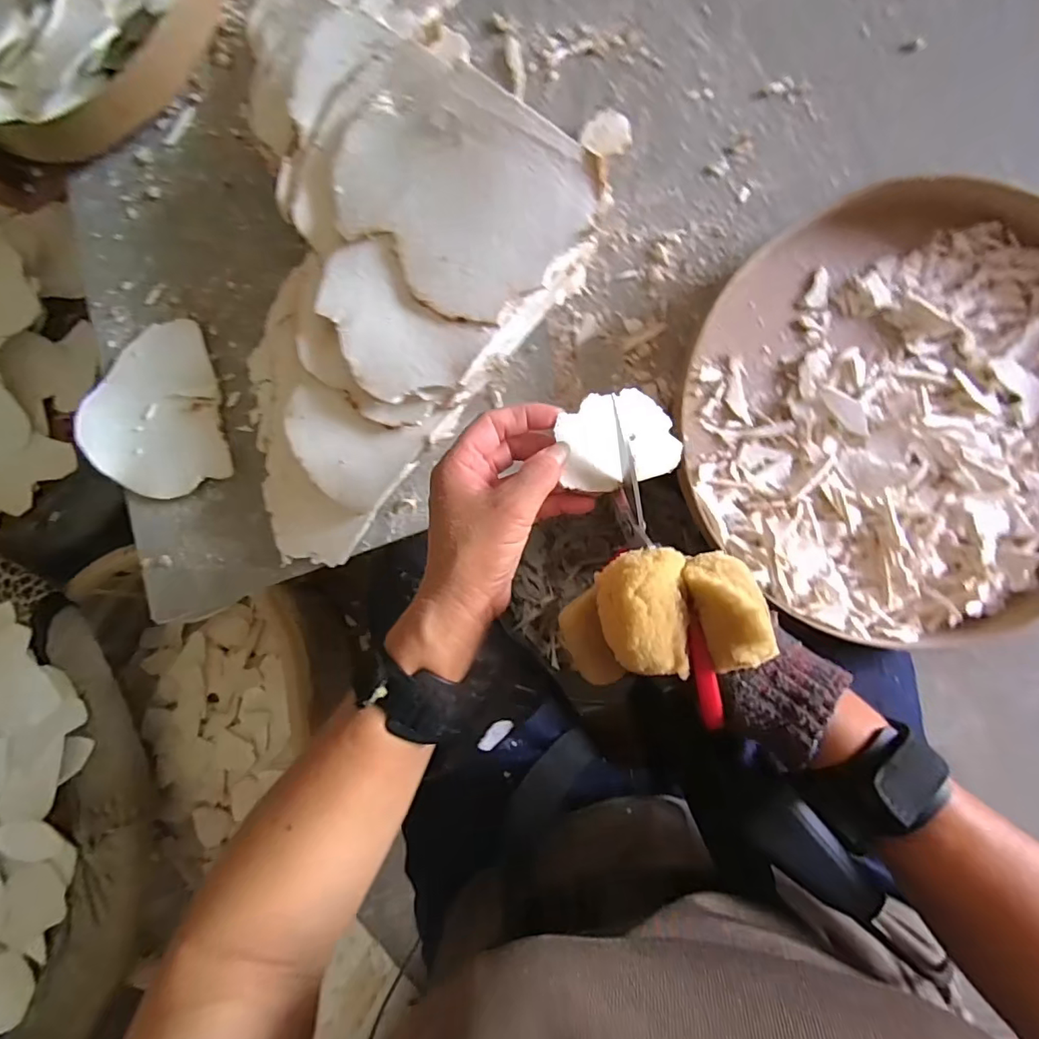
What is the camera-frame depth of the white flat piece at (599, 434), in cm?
31.7
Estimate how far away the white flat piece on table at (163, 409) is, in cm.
46.4
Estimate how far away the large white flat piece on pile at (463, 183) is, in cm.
34.8
